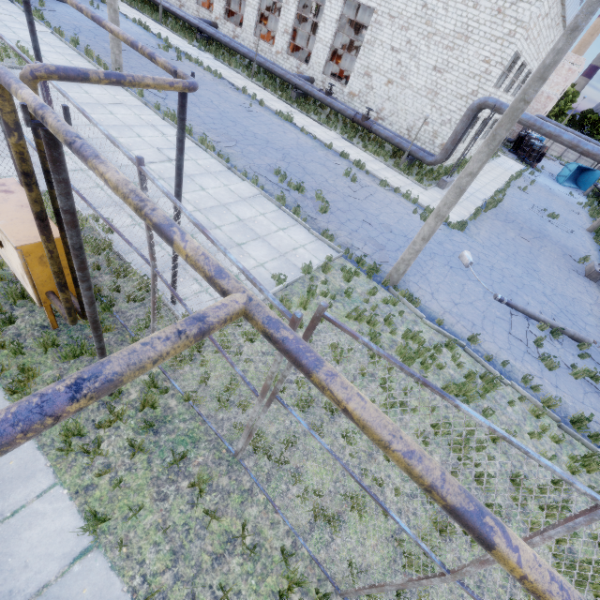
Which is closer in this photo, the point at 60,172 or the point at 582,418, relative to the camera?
the point at 60,172

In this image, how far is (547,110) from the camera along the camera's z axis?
47.7 m

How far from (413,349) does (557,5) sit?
27609 mm

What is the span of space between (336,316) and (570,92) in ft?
284

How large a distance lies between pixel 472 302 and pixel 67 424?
12351 mm

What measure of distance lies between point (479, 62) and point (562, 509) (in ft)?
83.4

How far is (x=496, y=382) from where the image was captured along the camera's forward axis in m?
8.36

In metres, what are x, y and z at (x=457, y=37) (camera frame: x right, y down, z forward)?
(10.68, -17.71, 20.28)

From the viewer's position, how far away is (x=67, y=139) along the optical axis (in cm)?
205

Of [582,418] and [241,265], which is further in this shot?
[582,418]

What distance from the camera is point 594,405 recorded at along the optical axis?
9.48 m

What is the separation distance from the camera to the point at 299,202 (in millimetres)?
12344

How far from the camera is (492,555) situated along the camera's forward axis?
3.75 feet

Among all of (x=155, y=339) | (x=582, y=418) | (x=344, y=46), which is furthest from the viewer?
(x=344, y=46)

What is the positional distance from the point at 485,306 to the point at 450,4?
71.1 ft

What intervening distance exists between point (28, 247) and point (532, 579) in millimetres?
6079

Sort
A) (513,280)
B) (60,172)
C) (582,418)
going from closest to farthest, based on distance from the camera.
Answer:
(60,172) < (582,418) < (513,280)

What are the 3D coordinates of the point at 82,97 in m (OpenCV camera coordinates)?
(-9.15, -8.48, 12.59)

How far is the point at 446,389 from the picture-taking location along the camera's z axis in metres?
7.71

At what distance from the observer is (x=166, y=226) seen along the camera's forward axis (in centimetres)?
173

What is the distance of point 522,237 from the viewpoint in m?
18.8

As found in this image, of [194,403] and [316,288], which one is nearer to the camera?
[194,403]

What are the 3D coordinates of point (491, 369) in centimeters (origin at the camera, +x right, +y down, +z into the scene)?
(567, 206, 887)
